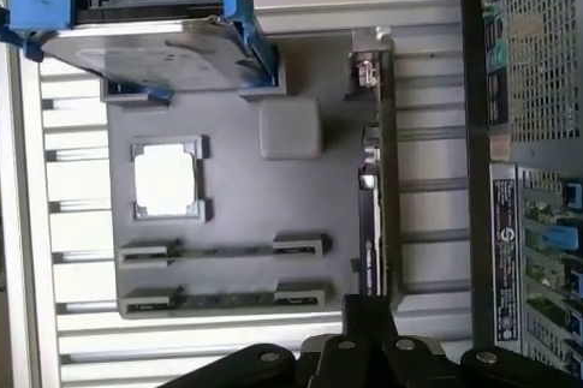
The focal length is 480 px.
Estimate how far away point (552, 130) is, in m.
0.245
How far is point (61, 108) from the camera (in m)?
0.364
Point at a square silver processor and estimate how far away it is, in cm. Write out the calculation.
Pixel: (166, 167)
Edges: (166, 143), (170, 216)
Apparent size = sqrt((170 - 166)^2 + (216 - 143)^2) = 73 px
Actual size: about 5.3 cm
Distance = focal length * actual size / apparent size = 480 * 5.3 / 73 = 34.8 cm
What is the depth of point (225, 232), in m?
0.354
